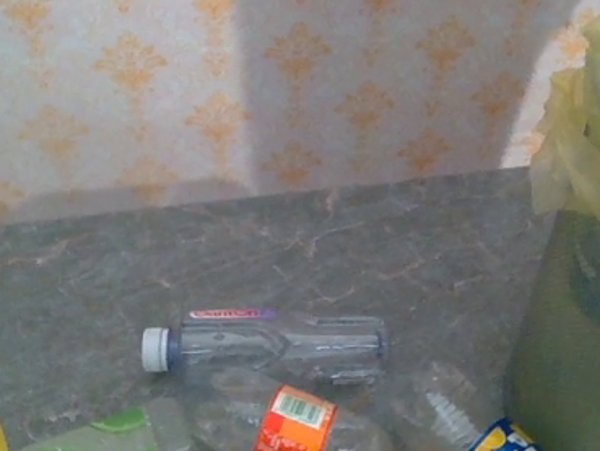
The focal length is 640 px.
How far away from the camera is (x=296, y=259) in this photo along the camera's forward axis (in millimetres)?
597

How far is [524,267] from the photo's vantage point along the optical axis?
0.602 meters

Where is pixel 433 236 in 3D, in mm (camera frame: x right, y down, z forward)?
(131, 11, 629)

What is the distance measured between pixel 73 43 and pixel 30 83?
0.052m

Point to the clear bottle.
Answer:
(262, 342)

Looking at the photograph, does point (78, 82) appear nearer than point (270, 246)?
Yes

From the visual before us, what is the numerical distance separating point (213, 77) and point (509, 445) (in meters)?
0.372

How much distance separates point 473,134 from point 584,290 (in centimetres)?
34.5

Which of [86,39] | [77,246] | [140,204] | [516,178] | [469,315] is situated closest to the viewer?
[86,39]

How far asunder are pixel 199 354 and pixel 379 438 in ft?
0.459

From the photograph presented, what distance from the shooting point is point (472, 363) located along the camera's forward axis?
522 millimetres

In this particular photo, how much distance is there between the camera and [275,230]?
24.55 inches

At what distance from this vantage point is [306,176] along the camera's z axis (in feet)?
2.158

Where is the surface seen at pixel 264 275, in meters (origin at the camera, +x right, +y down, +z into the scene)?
(-0.032, 0.045, 0.580)

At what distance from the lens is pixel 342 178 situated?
0.671 meters

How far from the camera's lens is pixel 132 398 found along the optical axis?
485mm

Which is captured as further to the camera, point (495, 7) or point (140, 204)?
point (140, 204)

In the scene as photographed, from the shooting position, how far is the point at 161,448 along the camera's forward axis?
1.303ft
